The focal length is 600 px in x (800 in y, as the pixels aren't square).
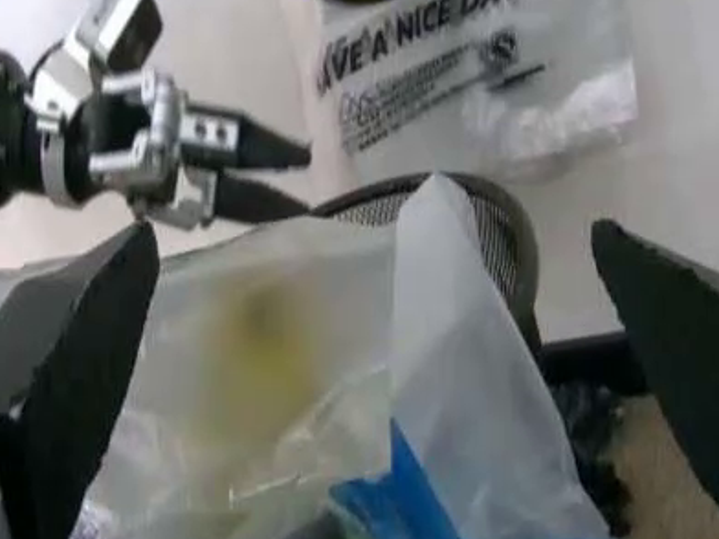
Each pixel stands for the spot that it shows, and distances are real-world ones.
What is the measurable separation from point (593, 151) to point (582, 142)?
0.054 ft

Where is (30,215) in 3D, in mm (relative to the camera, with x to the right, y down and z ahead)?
(-456, -55, 783)

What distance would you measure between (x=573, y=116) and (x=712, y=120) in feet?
0.323

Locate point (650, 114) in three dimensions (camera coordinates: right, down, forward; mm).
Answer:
(221, -89, 465)

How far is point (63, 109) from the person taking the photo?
30.0 centimetres

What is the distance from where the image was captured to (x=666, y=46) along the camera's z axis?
1.459 feet

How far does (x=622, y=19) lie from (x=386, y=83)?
0.554 feet

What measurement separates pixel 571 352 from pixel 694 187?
0.150 m

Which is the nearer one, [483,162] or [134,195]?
[134,195]

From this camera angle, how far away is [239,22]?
55.8 cm

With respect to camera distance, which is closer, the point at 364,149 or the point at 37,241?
the point at 364,149

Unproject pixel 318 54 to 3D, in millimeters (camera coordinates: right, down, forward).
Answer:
(-31, -119, 433)

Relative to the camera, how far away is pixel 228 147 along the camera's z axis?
280 mm

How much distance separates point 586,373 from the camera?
0.559 metres

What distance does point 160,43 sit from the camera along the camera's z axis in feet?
1.966

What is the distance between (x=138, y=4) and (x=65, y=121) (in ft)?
0.213

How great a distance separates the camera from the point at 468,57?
46.9 centimetres

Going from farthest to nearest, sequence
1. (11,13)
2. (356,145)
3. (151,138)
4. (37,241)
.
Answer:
1. (37,241)
2. (11,13)
3. (356,145)
4. (151,138)

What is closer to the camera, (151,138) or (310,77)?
(151,138)

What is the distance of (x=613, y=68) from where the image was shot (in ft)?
1.441

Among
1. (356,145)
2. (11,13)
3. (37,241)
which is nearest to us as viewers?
(356,145)

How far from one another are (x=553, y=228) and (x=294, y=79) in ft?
0.837

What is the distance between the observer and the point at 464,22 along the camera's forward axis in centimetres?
46.3
